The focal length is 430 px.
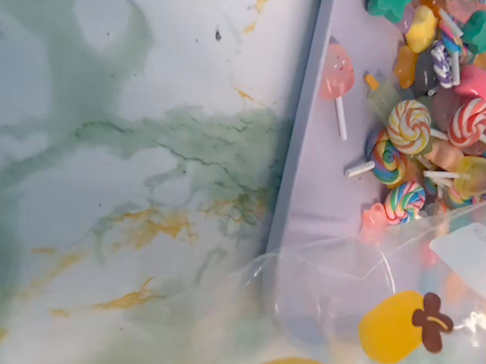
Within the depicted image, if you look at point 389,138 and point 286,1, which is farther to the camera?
point 389,138

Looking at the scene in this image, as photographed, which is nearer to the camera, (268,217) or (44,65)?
(44,65)

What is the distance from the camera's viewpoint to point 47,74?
0.126 metres

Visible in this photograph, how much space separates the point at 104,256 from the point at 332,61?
118 millimetres

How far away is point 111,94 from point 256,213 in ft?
0.241

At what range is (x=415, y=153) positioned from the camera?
22.0 cm

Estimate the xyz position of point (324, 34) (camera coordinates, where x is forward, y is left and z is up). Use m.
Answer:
(0.177, -0.036, 0.060)

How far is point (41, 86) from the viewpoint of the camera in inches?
4.94

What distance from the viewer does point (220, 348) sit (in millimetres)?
175

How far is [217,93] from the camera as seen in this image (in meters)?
0.161

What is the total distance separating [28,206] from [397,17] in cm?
17.8

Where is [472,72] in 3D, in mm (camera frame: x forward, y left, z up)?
(216, -126, 56)

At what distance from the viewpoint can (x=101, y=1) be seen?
0.132m

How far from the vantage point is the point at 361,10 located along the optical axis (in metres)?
0.203

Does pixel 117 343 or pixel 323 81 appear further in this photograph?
pixel 323 81

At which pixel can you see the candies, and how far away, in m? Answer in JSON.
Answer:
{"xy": [451, 96], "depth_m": 0.221}

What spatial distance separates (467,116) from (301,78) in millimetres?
96

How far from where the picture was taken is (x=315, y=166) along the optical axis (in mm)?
194
